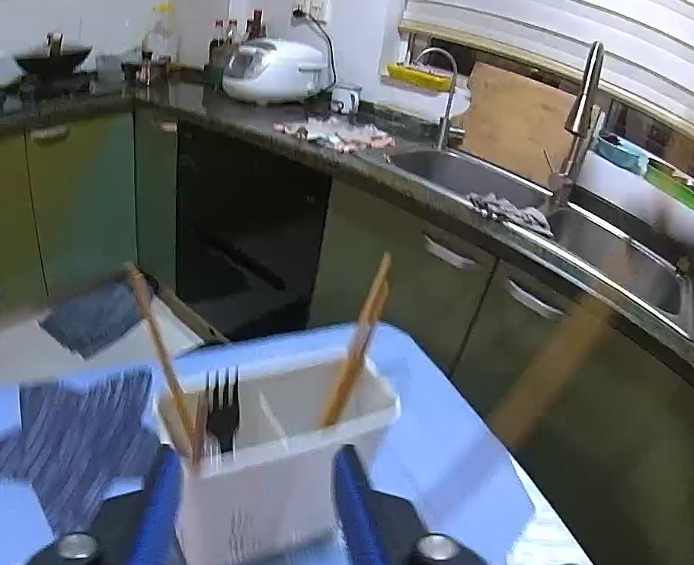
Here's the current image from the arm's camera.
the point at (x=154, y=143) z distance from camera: 143.1 cm
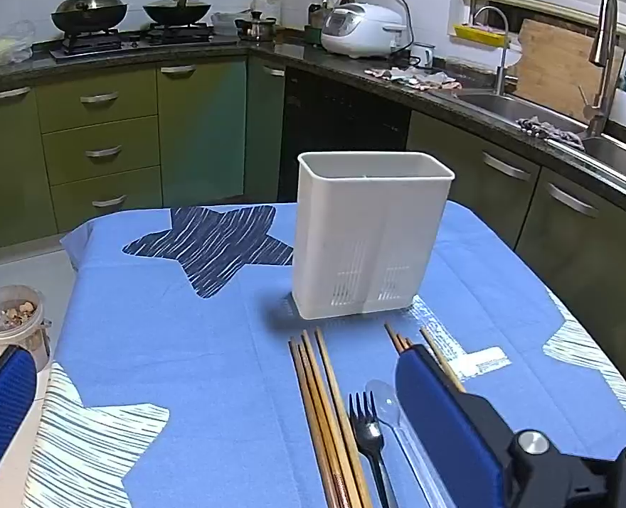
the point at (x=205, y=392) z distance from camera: 35.5 cm
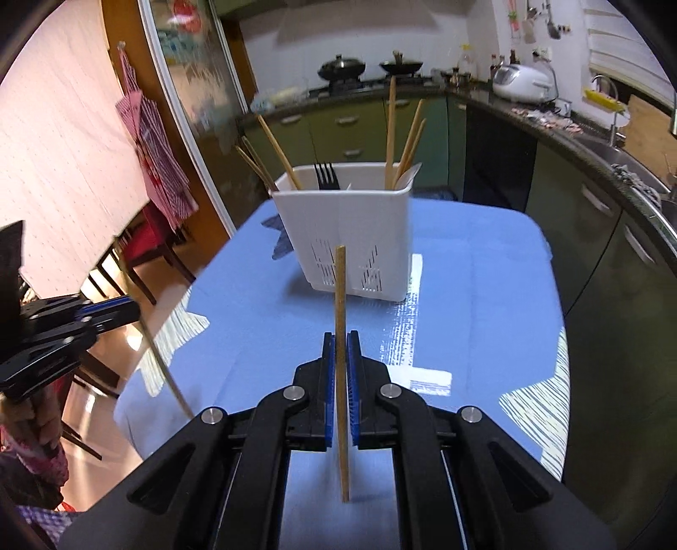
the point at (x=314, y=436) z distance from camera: 6.3 cm
